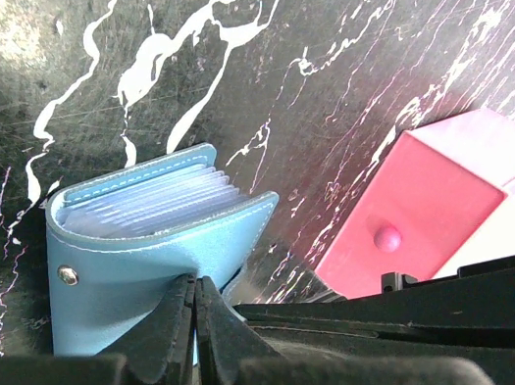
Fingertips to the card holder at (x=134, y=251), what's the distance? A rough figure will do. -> 4 cm.
